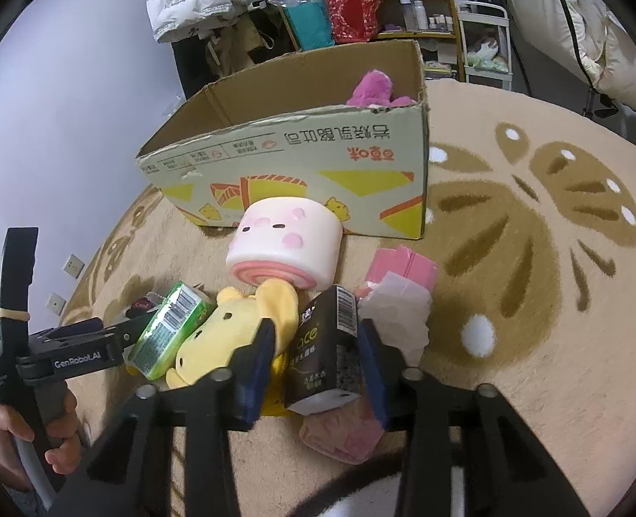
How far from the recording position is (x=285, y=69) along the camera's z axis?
0.22m

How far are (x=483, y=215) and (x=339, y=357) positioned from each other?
0.16 meters

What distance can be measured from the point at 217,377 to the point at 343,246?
0.15 m

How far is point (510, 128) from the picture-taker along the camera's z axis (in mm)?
226

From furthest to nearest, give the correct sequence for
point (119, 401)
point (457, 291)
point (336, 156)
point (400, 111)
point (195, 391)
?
point (119, 401) > point (457, 291) > point (336, 156) > point (400, 111) > point (195, 391)

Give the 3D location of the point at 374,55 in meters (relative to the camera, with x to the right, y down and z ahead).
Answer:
(0.053, -0.188, 0.179)

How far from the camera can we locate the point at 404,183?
14.2 centimetres

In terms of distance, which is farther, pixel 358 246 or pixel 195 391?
pixel 358 246

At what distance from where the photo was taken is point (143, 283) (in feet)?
0.86

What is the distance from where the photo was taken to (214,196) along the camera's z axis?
8.15 inches

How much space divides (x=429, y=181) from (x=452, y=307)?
12.2 cm

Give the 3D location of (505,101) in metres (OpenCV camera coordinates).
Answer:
(0.294, -0.246, 0.266)

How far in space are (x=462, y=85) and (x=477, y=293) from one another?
15.42 inches

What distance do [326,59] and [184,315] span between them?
0.26 m

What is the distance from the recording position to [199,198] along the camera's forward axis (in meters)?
0.22

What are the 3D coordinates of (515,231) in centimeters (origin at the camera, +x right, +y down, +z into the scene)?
(15.9, -2.2, 16.3)

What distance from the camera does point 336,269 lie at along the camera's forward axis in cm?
19.7

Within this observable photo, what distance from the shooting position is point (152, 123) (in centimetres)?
93.5

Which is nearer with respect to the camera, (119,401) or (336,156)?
(336,156)

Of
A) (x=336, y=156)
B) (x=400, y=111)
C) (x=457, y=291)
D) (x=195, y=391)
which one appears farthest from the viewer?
(x=457, y=291)

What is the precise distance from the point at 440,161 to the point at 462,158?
0.03 m

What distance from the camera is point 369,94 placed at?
0.19 m
